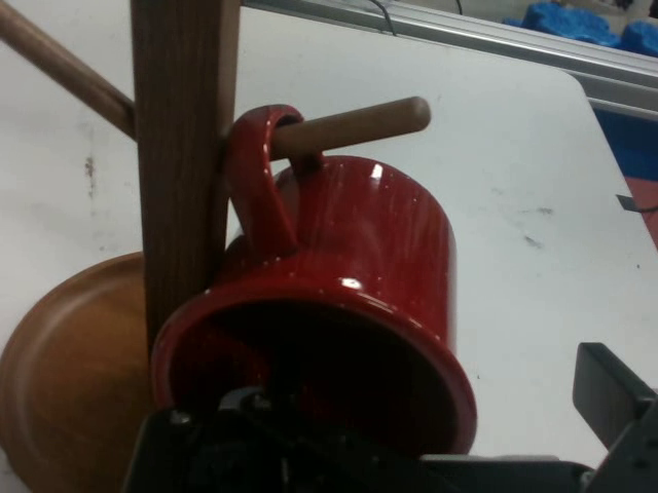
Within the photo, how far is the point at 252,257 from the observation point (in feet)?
0.607

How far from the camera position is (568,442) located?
0.310m

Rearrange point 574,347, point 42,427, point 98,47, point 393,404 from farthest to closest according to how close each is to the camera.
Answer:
point 98,47 > point 574,347 > point 42,427 > point 393,404

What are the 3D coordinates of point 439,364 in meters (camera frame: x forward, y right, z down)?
(0.173, 0.030, 0.033)

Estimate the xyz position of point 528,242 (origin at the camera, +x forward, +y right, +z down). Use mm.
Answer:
(418, 133, -2)

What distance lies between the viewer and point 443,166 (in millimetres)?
465

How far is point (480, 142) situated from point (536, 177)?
0.173 feet

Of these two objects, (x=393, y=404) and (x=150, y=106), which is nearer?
(x=150, y=106)

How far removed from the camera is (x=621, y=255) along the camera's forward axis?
42.5cm

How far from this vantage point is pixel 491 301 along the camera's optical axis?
1.218 feet

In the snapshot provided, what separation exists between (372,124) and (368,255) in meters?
0.039

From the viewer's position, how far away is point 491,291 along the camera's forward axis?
37.8 centimetres

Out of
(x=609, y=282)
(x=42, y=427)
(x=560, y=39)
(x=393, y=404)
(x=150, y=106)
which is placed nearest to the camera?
(x=150, y=106)

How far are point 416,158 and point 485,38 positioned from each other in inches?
15.53

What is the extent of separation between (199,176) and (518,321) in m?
0.242

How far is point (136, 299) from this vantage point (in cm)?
30.4

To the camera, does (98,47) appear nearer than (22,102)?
No

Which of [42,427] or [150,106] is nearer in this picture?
[150,106]

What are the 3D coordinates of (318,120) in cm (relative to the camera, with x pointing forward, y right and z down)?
(17.6, -0.3, -3.6)

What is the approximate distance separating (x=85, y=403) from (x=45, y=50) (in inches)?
5.91

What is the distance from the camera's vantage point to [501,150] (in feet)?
1.624

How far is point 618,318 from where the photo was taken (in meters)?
0.380

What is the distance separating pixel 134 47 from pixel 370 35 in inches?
18.84
